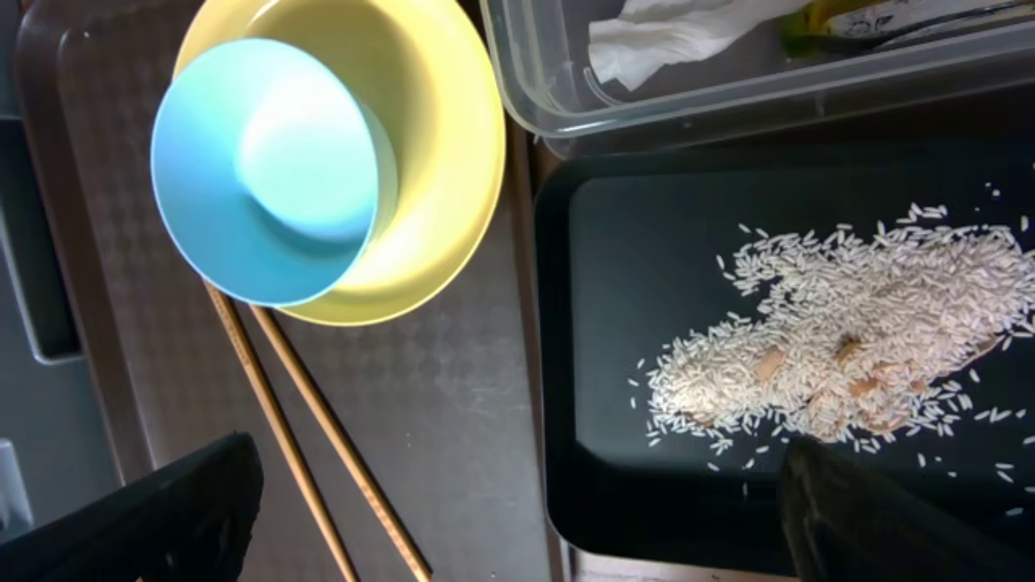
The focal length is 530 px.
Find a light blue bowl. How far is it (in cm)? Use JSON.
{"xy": [275, 178], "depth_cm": 28.9}
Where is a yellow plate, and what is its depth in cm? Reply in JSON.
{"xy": [400, 47], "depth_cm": 25.9}
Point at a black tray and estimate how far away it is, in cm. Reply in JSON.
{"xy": [637, 212], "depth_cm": 24.9}
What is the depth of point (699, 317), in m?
0.253
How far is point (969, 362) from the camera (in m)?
0.228
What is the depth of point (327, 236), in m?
0.288
